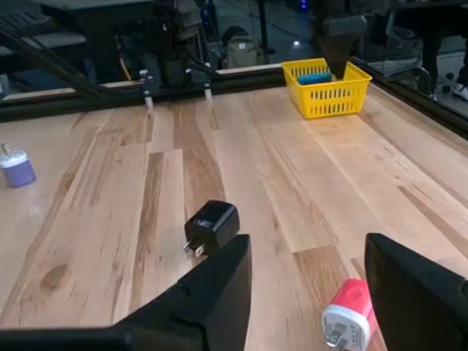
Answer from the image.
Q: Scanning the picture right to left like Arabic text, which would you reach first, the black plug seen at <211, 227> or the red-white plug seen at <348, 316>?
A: the red-white plug
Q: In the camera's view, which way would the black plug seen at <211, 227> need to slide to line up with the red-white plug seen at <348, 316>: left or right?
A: right
